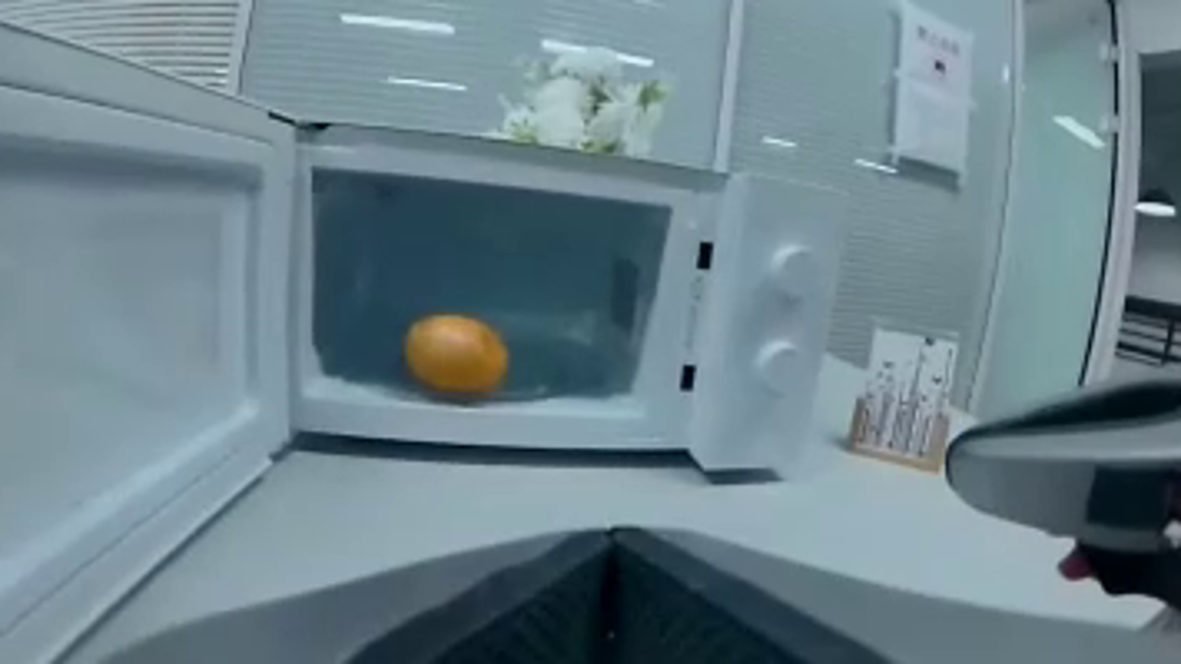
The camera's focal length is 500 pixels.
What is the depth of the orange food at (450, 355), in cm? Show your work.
True size ≈ 8.0 cm
Edges: (406, 355), (505, 355)
Size in the image = 505 − 406 = 99 px
Distance = focal length × true size ÷ size in the image = 500 × 8.0 ÷ 99 = 40.4 cm
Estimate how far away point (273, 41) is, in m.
0.874
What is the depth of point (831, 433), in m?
0.534
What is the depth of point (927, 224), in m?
1.316
